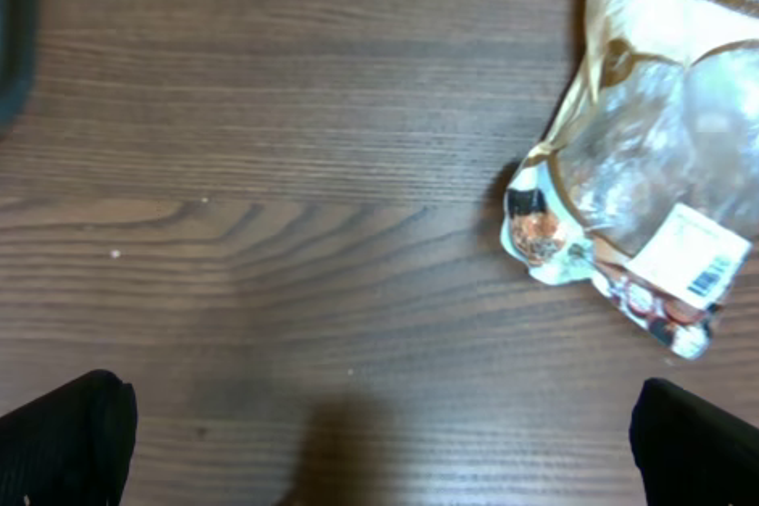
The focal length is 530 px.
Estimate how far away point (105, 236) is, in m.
0.291
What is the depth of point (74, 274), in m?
0.292
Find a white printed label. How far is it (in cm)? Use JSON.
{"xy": [690, 257], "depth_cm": 24.6}
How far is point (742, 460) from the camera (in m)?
0.068
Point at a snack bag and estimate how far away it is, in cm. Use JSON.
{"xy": [730, 21], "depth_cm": 25.2}
